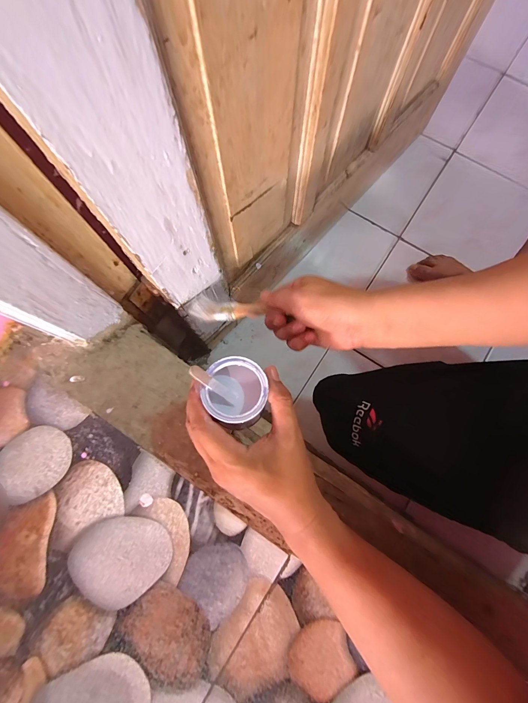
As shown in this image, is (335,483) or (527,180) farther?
(527,180)

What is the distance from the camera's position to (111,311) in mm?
344

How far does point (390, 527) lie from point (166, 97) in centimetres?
43.2

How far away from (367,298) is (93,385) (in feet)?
1.004

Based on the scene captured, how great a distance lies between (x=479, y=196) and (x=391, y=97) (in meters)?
0.429

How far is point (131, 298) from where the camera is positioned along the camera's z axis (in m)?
0.381

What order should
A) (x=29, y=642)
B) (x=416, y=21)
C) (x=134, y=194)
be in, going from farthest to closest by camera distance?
1. (x=416, y=21)
2. (x=29, y=642)
3. (x=134, y=194)

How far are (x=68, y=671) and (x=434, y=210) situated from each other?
1018 millimetres

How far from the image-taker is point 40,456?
0.991 feet

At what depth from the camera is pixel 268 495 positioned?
23.5 cm

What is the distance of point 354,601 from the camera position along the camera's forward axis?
22.6 cm

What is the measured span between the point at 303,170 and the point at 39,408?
45.3cm

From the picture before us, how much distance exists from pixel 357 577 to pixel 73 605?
10.40 inches

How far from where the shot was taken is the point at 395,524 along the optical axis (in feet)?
1.073

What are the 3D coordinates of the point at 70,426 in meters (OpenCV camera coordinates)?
(-0.204, 0.080, 0.310)

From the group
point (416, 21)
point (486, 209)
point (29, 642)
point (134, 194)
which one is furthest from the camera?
point (486, 209)

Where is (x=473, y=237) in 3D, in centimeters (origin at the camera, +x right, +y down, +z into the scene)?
(52.4, -28.2, 75.9)

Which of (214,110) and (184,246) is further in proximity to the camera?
(184,246)

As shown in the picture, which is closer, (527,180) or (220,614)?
(220,614)

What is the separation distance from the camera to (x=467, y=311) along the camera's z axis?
28.1 centimetres

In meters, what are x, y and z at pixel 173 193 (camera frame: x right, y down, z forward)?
(-0.079, -0.138, 0.268)

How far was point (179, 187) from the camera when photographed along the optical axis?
0.880ft

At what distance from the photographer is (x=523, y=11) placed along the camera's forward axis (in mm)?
908
